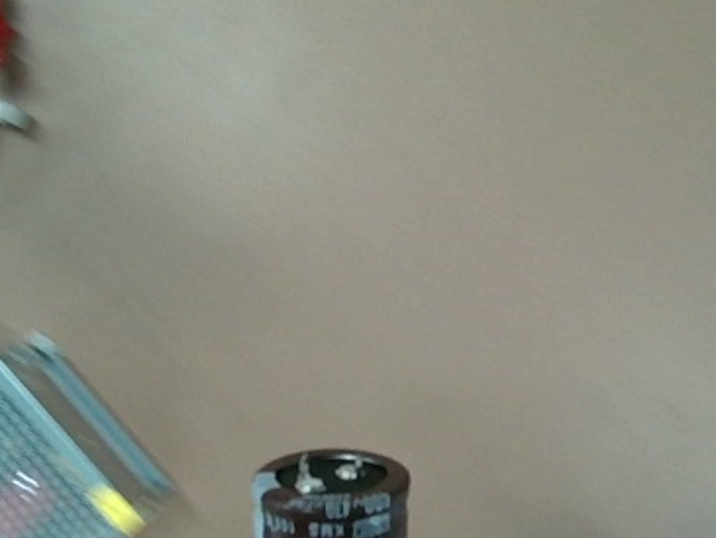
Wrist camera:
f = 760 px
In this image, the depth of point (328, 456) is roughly 151 millimeters.
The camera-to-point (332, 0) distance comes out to 357 millimeters.
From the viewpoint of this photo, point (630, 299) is 346 millimeters away.
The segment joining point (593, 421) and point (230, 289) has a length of 182 millimeters.
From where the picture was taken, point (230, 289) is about 363 millimeters away.
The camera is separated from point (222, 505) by 364 millimeters.
